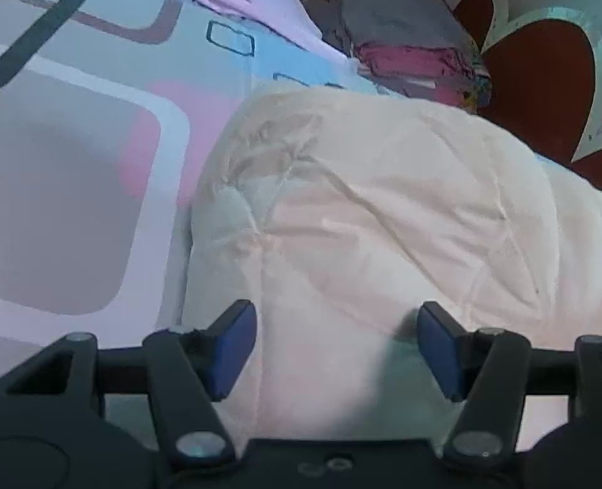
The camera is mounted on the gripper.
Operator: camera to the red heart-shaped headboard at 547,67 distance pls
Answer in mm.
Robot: 1439 millimetres
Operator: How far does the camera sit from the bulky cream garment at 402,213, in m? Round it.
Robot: 0.17 metres
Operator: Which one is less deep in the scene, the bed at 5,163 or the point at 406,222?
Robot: the point at 406,222
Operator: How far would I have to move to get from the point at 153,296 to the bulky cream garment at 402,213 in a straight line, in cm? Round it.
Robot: 16 centimetres
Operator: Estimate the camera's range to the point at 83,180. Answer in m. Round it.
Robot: 0.29 metres
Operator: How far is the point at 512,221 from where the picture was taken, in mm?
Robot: 183 millimetres
